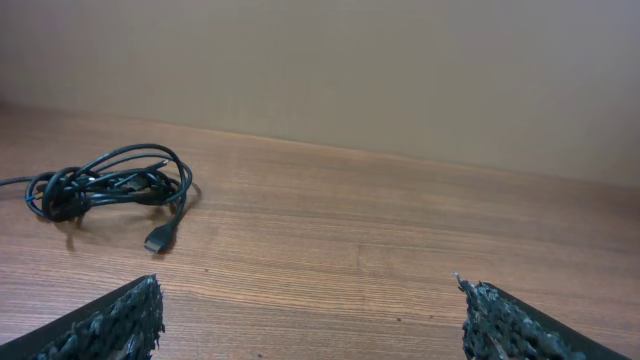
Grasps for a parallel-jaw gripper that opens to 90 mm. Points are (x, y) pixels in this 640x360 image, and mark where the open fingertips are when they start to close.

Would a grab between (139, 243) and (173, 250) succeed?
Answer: Yes

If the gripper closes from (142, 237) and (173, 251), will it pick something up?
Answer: Yes

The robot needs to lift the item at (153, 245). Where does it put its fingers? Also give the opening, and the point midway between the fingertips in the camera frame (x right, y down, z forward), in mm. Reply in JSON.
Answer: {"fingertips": [[139, 235], [185, 246]], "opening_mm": 52, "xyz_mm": [-165, 62, 337]}

